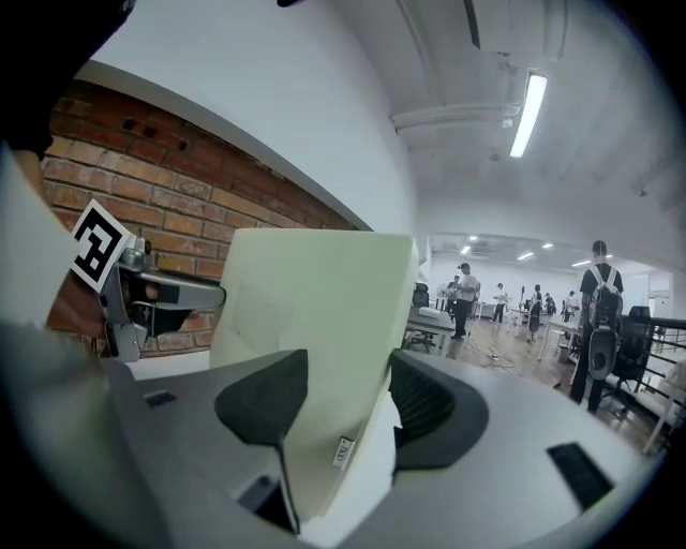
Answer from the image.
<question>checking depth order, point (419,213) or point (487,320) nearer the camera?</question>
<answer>point (419,213)</answer>
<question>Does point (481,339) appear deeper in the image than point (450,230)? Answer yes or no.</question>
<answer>yes</answer>
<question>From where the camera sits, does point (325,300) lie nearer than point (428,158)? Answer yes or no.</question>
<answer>yes</answer>
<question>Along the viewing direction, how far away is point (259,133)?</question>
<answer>37 centimeters</answer>
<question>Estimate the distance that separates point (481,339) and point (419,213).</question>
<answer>320 centimeters</answer>
